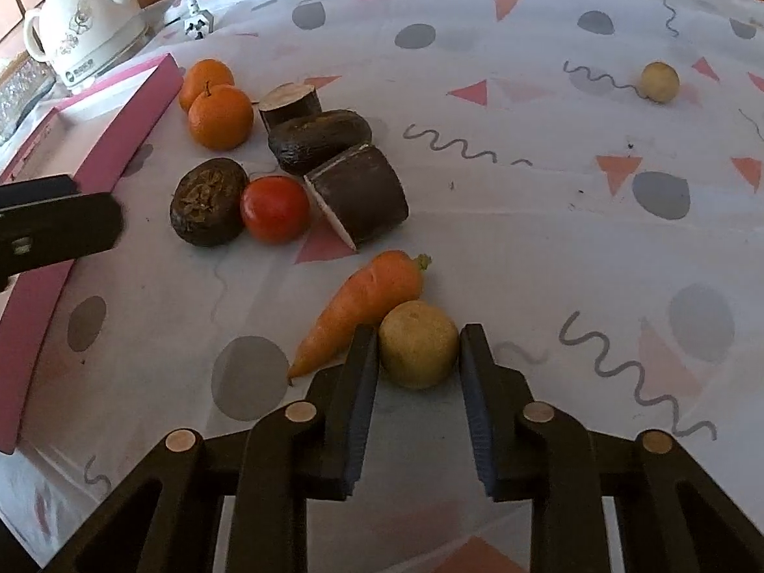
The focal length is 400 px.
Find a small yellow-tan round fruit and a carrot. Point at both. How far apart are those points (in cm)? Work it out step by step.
Small yellow-tan round fruit: at (417, 333), depth ≈ 11.1 cm
Carrot: at (392, 281), depth ≈ 13.0 cm
Gap in the image plane ≈ 1.5 cm
Depth gap = 13.0 - 11.1 = 1.9 cm
Distance = √(gap in the image plane² + depth gap²) = √(1.5² + 1.9²) = 2.4 cm
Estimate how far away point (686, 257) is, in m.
0.137
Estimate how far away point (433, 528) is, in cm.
9.0
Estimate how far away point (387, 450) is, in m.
0.107
